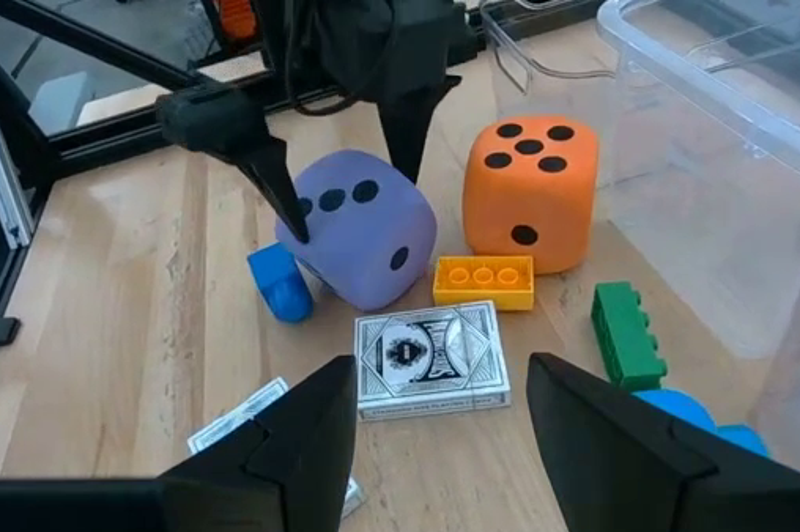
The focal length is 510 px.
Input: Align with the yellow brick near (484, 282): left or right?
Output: Pretty sure it's right.
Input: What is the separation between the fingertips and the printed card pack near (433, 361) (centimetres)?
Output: The fingertips are 19.6 centimetres from the printed card pack near (433, 361).
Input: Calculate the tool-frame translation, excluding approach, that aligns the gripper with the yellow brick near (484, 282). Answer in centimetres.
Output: In the gripper frame, pointing the fingers straight at the yellow brick near (484, 282) calls for a shift of 4.9 centimetres to the right and 5.8 centimetres down.
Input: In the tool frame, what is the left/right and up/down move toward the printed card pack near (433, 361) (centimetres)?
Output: Aligning the claw with the printed card pack near (433, 361) in the gripper's own frame takes 1.4 centimetres to the right and 9.2 centimetres down.
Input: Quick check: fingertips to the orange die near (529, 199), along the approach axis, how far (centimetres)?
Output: The orange die near (529, 199): 20.9 centimetres.
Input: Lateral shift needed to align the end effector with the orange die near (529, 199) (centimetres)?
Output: From here, 7.2 centimetres to the right.
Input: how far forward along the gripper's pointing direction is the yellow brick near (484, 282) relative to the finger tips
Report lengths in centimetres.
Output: Roughly 21.7 centimetres.
